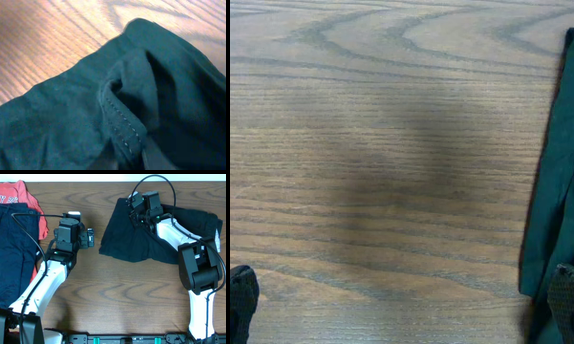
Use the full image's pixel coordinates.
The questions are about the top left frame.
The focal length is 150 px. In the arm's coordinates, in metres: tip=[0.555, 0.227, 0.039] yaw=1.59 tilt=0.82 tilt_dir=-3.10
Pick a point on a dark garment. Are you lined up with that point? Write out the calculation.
Dark garment: pixel (60, 127)
Where the gripper would land if it went straight down: (130, 142)
Error right in the picture ≈ -0.064 m
Error up in the picture ≈ 0.011 m
Picture right, in the arm's axes = (cos(yaw), sin(yaw)) = (cos(1.59), sin(1.59)) = (-0.019, 1.000)
Picture up, in the arm's axes = (-sin(yaw), cos(yaw)) = (-1.000, -0.019)
Move = error right · picture right + error up · picture up = -0.064 · (-0.019, 1.000) + 0.011 · (-1.000, -0.019) = (-0.010, -0.064) m
New position = tip + move = (0.555, 0.227) + (-0.010, -0.064) = (0.545, 0.163) m
Length of the move = √((-0.010)² + (-0.064)²) = 0.065 m
Lined up (within 0.02 m)? 0.065 ≥ 0.02, so no
